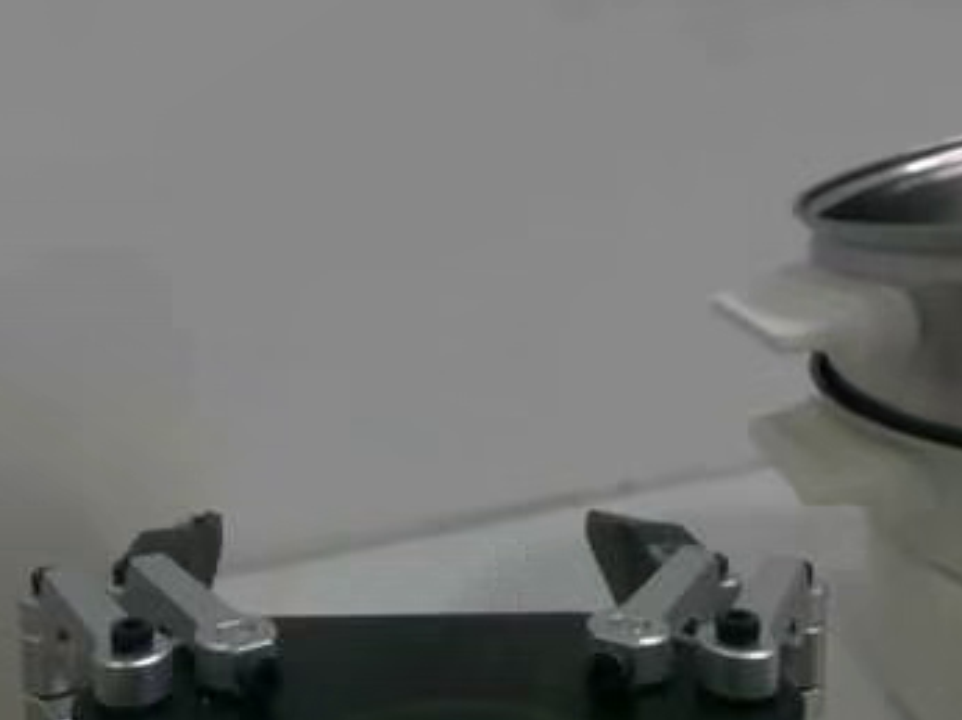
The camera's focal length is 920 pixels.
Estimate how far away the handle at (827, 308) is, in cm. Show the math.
Physical size ≈ 7.3 cm
Endpoints: (715, 308), (913, 308)
Apparent size = 913 − 715 = 198 px
Distance = focal length × physical size / apparent size = 920 × 7.3 / 198 = 33.9 cm
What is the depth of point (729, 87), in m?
0.615
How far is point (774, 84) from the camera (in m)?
0.613
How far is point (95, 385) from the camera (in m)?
0.684
